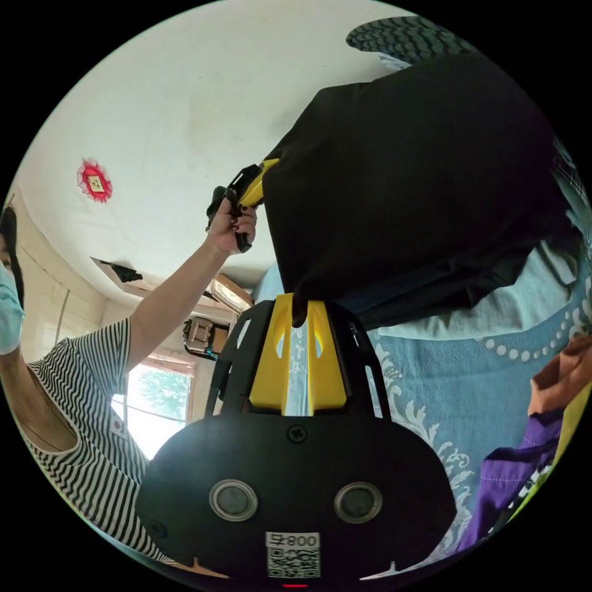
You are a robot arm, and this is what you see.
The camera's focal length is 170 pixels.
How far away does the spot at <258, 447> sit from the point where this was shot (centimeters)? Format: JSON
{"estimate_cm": 4.1}

